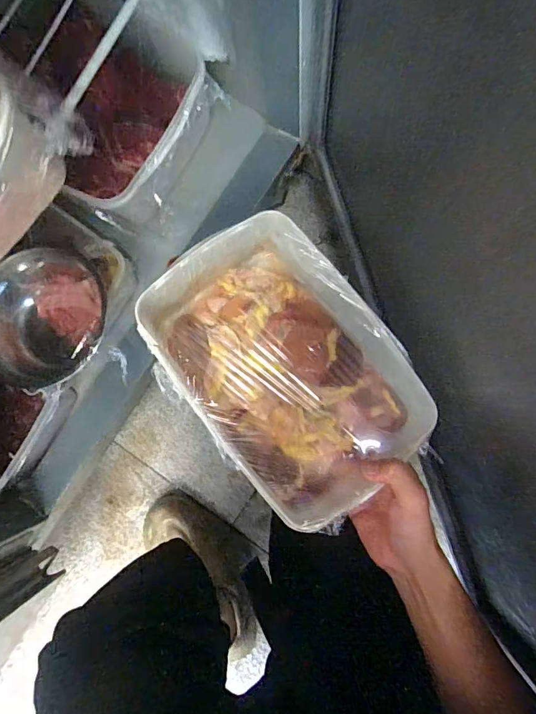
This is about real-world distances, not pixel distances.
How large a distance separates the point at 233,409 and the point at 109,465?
1.606 feet

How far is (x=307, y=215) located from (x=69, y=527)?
72.7cm

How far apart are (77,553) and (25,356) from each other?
1.467 feet

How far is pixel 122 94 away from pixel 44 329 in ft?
1.056

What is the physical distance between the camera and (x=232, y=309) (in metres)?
0.466

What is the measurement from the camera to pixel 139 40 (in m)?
0.564

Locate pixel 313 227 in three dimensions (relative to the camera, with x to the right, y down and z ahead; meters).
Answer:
(0.085, -0.235, 0.815)

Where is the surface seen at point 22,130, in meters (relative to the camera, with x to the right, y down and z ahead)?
(-0.136, -0.125, 0.253)

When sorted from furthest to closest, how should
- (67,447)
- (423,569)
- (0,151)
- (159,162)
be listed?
(67,447) → (159,162) → (423,569) → (0,151)

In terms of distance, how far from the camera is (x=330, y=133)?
22.52 inches

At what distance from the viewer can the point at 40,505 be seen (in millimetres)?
606

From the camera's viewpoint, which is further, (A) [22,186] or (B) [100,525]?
(B) [100,525]

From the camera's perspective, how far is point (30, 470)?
0.603m

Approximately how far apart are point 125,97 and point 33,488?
541 millimetres

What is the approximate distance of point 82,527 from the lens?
81.6cm

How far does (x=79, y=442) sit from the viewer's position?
626 mm

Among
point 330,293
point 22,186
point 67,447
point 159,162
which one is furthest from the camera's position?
point 67,447

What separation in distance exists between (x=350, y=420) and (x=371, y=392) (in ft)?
0.132

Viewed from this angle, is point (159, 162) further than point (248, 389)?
Yes

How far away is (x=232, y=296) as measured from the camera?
0.469 metres

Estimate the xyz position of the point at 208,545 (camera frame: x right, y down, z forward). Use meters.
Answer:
(-0.105, 0.336, 0.769)

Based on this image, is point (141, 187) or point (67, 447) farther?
point (67, 447)

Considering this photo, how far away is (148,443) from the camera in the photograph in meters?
0.820
